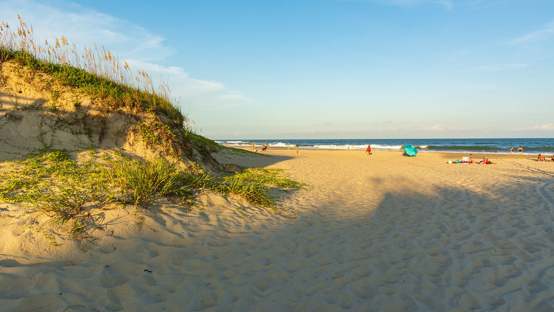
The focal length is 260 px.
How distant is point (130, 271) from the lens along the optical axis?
3164mm

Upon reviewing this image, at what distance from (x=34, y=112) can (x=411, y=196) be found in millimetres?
11429

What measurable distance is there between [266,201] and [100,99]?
592cm

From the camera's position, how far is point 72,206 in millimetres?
3881

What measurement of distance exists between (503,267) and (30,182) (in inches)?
317

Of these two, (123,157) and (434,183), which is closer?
(123,157)

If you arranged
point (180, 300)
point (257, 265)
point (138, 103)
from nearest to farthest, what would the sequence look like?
1. point (180, 300)
2. point (257, 265)
3. point (138, 103)

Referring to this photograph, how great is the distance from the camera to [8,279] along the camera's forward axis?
8.81 feet

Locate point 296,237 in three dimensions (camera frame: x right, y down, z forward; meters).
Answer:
(0.37, 1.54, 4.85)

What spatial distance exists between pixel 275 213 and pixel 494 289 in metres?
3.94

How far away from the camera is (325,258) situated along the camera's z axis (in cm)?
417

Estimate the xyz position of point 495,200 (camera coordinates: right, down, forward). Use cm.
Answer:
(684, 140, 805)

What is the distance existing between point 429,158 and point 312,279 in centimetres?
3059

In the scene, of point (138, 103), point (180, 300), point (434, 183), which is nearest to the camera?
point (180, 300)

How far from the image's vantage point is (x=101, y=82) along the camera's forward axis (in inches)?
320

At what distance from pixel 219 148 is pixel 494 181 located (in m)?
17.2

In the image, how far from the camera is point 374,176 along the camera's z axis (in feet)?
45.0

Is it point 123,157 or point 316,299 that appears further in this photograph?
point 123,157

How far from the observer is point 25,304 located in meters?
2.46

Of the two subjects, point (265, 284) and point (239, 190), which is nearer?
point (265, 284)

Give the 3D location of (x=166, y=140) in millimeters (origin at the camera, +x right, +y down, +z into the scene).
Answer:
(-3566, -495, 8273)

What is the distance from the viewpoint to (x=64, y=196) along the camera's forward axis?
3.92 m

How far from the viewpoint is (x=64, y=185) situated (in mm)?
4672
